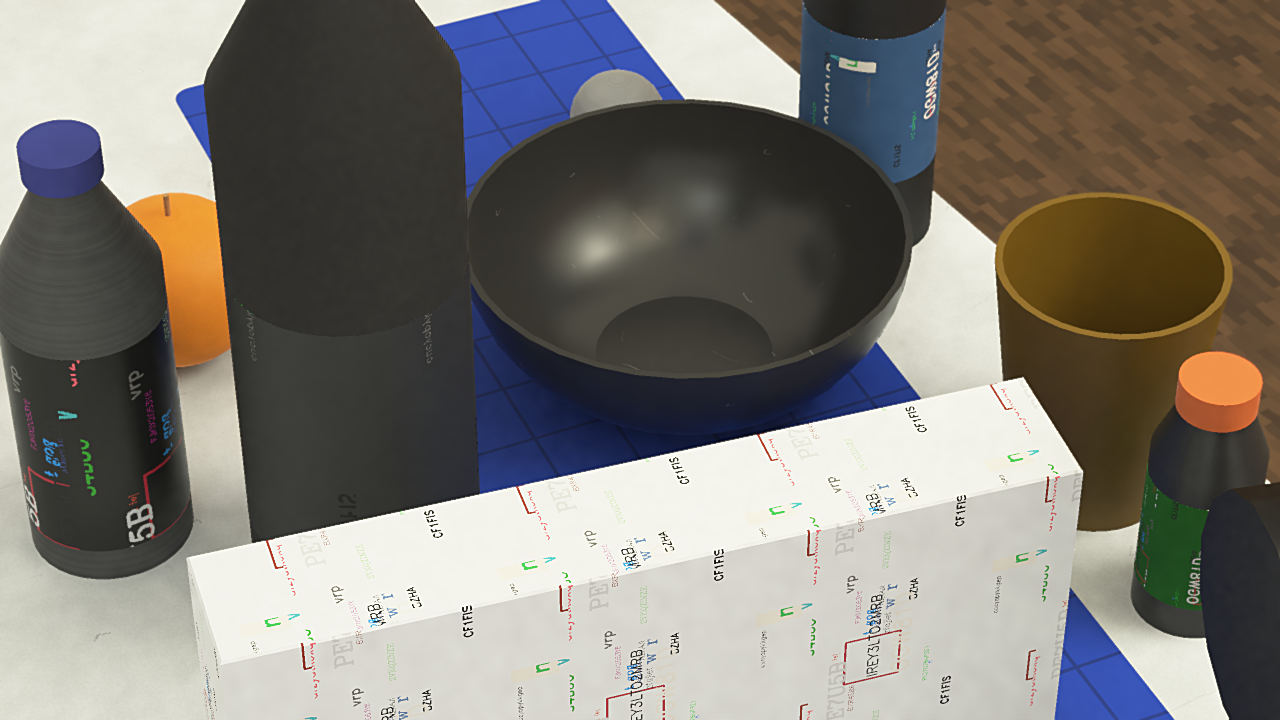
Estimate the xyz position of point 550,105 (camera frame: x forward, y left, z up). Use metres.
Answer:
(1.497, 0.041, 0.117)

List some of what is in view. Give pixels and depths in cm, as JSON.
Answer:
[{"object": "cup", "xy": [1112, 290], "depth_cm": 128.5}]

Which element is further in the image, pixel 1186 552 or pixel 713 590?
pixel 1186 552

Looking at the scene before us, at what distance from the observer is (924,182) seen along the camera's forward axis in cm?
139.9

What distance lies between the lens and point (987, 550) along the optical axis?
1.04m

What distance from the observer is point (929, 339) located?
53.86 inches

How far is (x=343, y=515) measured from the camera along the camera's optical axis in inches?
46.48

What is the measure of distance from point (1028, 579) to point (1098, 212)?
252 millimetres

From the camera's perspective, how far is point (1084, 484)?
4.125 feet

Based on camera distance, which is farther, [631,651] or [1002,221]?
[1002,221]

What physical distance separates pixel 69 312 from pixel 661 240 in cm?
31.1

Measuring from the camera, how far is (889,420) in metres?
1.05

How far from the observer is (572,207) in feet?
4.54

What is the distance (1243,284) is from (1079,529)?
1.43m

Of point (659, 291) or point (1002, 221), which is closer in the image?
point (659, 291)

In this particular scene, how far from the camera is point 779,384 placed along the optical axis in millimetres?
1257

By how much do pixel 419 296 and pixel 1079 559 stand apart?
300mm

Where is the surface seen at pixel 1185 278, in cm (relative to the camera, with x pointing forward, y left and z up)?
(126.2, -21.2, 3.2)
